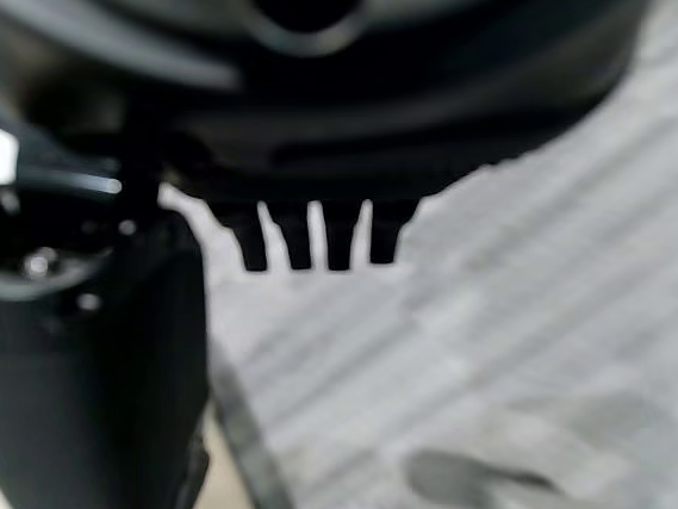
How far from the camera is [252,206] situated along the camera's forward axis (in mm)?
118

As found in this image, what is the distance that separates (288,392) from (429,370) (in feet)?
0.906

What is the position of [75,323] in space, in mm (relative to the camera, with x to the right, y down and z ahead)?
(-53, 14, 71)

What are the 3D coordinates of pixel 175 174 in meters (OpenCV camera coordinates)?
(-0.033, -0.016, 0.073)

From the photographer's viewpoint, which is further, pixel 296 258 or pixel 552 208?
pixel 552 208

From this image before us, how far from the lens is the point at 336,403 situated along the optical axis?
0.640m

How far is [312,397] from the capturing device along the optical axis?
0.662 metres

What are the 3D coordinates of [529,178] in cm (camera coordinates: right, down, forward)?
(32.2, -12.8, 61.9)

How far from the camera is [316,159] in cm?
6.7

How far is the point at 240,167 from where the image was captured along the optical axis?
0.230 ft

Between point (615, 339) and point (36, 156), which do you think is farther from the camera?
point (615, 339)

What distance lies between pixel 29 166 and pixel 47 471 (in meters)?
0.069

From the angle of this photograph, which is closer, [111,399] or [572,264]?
[111,399]

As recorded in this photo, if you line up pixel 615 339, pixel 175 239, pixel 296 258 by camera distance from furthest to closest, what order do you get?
1. pixel 615 339
2. pixel 296 258
3. pixel 175 239

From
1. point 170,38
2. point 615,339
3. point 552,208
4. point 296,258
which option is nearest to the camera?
point 170,38

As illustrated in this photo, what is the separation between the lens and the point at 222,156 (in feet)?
0.217

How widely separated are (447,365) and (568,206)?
319 millimetres

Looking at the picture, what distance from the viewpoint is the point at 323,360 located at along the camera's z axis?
67.6 cm

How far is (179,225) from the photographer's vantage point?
0.311ft

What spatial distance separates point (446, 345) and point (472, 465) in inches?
7.01

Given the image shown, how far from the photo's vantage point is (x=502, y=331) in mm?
563

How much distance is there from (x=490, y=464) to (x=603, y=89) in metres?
0.590

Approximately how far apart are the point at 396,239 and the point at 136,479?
0.111 metres
